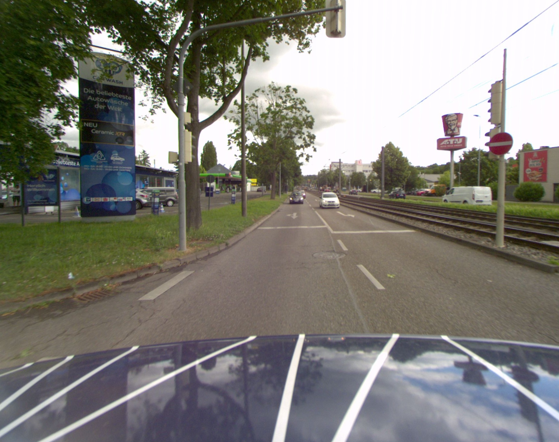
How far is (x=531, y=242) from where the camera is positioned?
22.8 feet

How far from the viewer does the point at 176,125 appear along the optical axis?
704cm

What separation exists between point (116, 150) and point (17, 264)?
799 centimetres

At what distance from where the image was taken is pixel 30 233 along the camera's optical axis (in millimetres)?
11093

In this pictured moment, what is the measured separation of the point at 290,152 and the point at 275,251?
30420 mm

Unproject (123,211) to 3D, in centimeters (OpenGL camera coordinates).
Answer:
(-708, 49, -1343)

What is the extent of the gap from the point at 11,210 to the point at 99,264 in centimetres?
2144

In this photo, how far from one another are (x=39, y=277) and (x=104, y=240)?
3595 millimetres

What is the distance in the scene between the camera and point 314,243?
8.51 meters

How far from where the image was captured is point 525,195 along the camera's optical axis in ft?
95.4

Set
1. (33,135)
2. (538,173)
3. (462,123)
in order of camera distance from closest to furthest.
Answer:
(33,135) < (538,173) < (462,123)

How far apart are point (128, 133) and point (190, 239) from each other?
7396mm

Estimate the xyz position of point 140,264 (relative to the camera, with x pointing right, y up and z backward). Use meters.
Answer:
(-3.04, -0.94, -6.56)

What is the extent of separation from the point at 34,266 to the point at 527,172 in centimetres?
4843

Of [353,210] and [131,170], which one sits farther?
[353,210]

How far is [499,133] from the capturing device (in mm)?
6418

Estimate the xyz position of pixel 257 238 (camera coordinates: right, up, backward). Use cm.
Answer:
(-74, -63, -1042)

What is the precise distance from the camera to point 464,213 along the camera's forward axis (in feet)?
50.1

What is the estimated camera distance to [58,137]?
25.6 feet

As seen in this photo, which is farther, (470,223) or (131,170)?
(131,170)

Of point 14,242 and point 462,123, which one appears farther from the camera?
point 462,123

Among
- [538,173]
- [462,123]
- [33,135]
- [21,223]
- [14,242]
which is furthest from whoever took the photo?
[462,123]

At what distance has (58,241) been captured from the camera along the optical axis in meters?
9.13
